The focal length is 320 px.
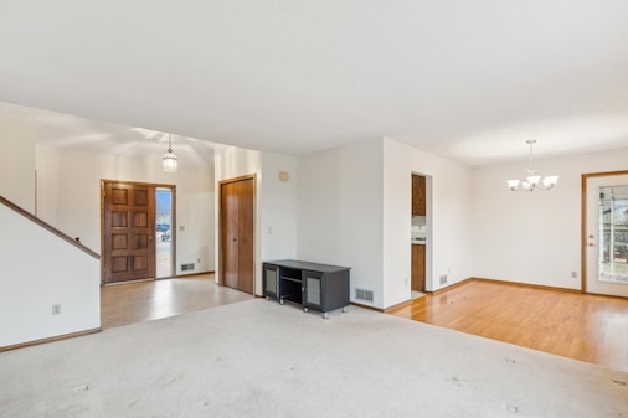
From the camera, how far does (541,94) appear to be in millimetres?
3039

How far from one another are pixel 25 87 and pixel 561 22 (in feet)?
13.0

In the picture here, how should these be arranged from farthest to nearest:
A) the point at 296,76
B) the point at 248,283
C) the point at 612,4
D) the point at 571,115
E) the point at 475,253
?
the point at 475,253 → the point at 248,283 → the point at 571,115 → the point at 296,76 → the point at 612,4

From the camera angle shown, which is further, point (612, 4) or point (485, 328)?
point (485, 328)

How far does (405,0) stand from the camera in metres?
1.75

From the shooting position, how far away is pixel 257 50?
223 centimetres

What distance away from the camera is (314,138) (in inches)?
178

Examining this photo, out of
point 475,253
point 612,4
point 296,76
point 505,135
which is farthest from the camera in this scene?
point 475,253

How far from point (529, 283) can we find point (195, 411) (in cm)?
635

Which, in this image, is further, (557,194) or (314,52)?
(557,194)

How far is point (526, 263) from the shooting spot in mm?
6214

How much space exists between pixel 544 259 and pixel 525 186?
1886 mm

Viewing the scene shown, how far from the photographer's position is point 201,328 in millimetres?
3803

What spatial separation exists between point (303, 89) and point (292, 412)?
2.53m

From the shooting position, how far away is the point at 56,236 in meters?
3.43

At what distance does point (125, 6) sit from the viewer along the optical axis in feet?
5.83

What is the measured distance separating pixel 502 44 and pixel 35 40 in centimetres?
301

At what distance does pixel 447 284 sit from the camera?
600 cm

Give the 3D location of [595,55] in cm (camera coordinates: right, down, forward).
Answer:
(196, -107, 233)

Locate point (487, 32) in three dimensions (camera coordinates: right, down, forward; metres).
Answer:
(1.06, -1.08, 2.05)

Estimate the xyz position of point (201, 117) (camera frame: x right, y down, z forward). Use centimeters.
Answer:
(-124, -100, 361)

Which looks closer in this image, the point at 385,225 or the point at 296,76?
the point at 296,76

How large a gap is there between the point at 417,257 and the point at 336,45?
454 centimetres
